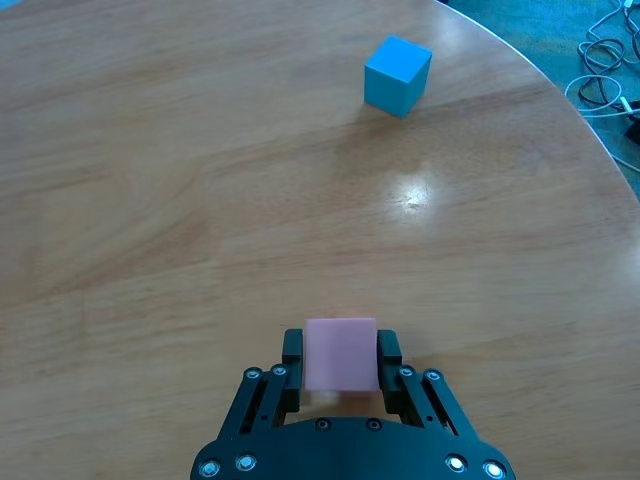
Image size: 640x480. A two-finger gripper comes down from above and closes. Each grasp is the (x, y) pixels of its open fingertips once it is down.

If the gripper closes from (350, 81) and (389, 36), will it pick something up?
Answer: No

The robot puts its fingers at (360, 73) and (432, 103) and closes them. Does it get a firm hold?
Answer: Yes

